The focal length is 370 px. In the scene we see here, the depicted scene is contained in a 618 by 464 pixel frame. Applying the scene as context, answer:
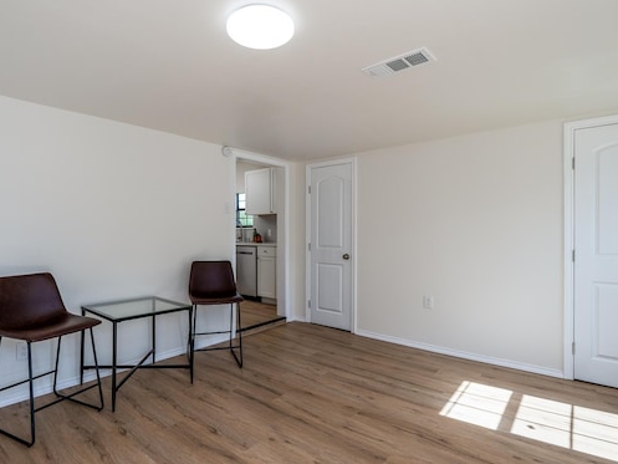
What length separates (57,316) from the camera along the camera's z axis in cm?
244

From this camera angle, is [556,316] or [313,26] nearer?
[313,26]

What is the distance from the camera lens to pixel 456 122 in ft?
10.6

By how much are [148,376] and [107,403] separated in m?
0.51

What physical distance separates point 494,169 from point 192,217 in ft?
9.55

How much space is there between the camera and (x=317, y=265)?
15.6 feet

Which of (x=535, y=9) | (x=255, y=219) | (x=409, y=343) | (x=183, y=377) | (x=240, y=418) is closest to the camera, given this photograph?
(x=535, y=9)

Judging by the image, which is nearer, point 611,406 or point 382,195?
point 611,406

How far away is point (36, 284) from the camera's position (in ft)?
7.89

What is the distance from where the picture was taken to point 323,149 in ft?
13.7

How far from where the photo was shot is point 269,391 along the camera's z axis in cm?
281

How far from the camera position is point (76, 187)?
278 centimetres

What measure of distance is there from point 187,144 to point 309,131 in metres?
1.23

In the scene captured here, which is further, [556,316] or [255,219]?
[255,219]

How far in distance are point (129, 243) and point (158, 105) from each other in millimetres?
1241

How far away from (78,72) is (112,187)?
113 centimetres

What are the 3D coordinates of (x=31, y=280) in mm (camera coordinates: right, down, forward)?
(-1903, 333, 2389)

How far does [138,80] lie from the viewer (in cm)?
221

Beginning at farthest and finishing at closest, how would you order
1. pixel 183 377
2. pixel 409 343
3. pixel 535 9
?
pixel 409 343 → pixel 183 377 → pixel 535 9

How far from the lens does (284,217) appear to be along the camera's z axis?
491 cm

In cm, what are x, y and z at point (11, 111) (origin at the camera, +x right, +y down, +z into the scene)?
(-209, -85, 244)

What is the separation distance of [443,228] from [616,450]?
2083 mm

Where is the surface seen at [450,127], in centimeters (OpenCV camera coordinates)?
(125, -93, 340)
